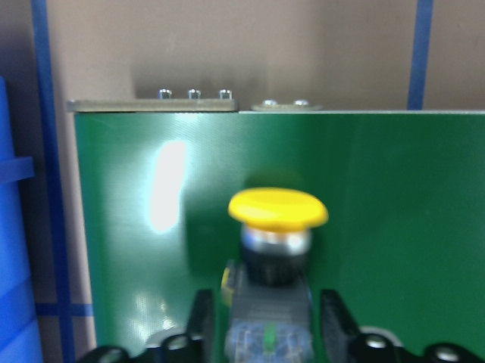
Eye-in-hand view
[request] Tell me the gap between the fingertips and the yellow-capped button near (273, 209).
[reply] 1.8 inches
